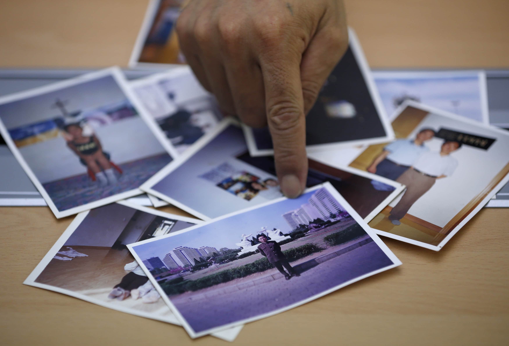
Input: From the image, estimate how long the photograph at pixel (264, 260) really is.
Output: around 13.8 cm
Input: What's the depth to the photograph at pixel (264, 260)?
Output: around 28.5 cm
